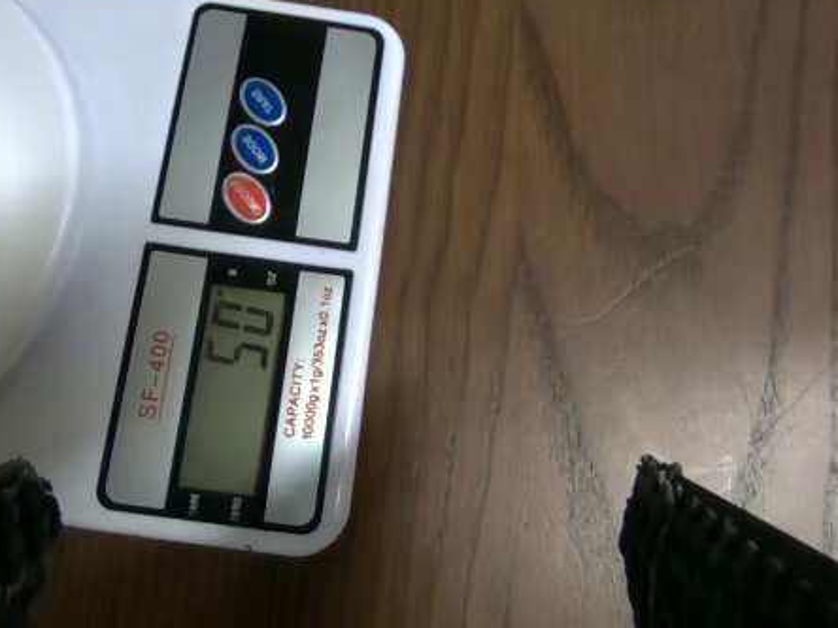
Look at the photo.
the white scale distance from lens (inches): 6
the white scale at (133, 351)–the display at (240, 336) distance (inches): 1
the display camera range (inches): 6
